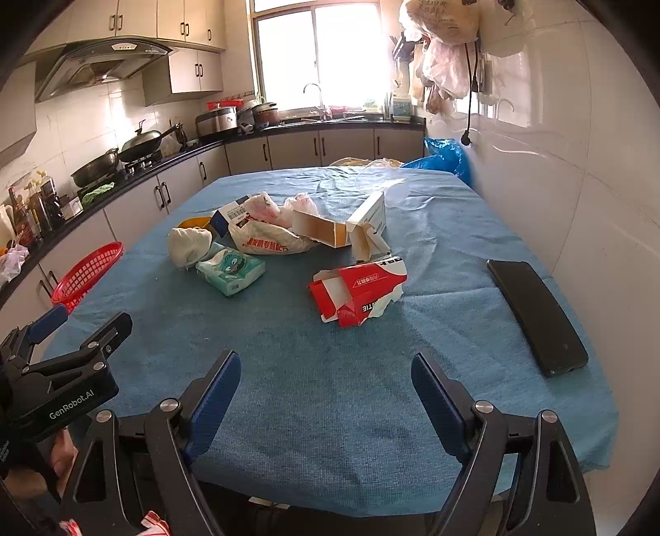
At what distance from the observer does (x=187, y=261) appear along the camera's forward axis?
0.278 metres

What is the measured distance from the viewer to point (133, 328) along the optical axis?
0.230m

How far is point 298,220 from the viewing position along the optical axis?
0.256m

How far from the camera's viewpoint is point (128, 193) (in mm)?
858

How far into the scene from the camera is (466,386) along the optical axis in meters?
0.164

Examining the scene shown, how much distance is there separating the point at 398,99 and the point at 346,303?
205.3 cm

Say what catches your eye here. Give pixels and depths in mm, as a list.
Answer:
- black phone (536, 316): 201 mm
- torn red carton (357, 288): 219 mm
- opened cardboard box (342, 231): 248 mm

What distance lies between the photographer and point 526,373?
0.525 feet

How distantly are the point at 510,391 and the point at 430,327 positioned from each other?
0.317 feet

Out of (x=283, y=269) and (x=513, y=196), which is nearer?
(x=283, y=269)

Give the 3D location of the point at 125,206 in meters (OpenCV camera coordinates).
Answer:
(-0.922, -0.359, 0.857)

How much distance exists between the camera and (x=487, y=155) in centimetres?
59.0

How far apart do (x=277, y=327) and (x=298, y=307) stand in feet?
0.101

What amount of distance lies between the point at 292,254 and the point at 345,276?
0.120 metres

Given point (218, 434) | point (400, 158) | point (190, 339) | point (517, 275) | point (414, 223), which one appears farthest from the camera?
point (400, 158)

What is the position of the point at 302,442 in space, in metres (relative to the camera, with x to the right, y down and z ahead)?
(-0.015, 0.105, 0.145)

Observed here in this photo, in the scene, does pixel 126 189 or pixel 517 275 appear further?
pixel 126 189

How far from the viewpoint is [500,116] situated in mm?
449
